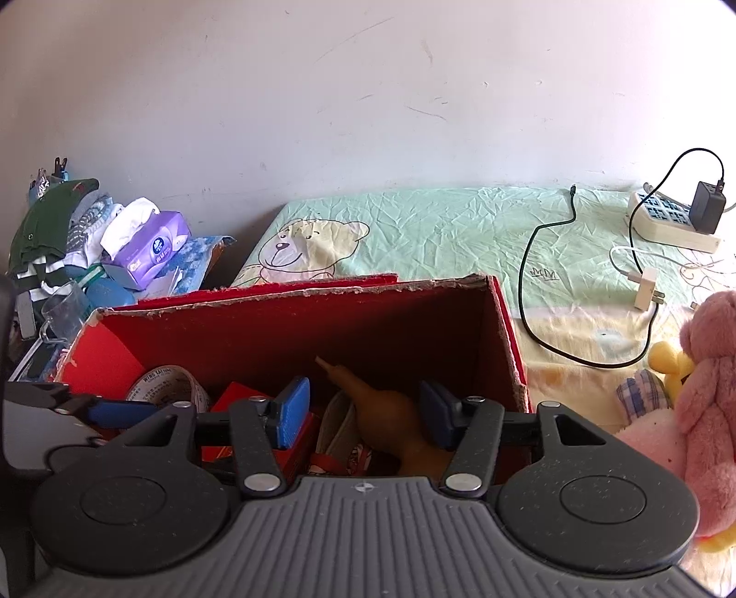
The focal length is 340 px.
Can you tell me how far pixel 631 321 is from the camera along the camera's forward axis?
0.271 metres

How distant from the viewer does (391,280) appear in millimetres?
184

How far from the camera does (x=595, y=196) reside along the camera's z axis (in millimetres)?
442

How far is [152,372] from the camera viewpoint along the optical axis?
248mm

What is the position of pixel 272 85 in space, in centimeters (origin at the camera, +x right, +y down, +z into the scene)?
(-14.2, -32.7, 43.8)

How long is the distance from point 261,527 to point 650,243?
20.40 inches

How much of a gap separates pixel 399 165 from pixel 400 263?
20.4 cm

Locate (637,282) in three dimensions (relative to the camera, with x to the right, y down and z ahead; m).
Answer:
(0.284, -0.017, 0.275)

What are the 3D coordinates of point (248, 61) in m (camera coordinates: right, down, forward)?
(-0.179, -0.363, 0.411)

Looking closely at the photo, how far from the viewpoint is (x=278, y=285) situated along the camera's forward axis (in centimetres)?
19.3

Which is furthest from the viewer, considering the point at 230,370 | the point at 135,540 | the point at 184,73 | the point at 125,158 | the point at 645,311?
the point at 125,158

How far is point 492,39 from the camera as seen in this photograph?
1.134 feet

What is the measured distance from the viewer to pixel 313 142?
0.502 m

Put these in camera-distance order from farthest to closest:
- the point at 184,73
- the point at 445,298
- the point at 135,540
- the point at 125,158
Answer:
the point at 125,158 > the point at 184,73 > the point at 445,298 > the point at 135,540

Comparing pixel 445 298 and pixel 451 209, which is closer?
pixel 445 298

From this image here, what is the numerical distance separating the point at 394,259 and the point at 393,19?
0.338m

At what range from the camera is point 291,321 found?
0.201 m

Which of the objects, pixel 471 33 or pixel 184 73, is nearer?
pixel 471 33

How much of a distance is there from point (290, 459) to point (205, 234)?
0.593 metres

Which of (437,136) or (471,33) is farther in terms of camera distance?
(437,136)

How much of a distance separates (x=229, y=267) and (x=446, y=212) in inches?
17.84

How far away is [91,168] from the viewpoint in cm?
55.9

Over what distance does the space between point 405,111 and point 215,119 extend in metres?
0.317
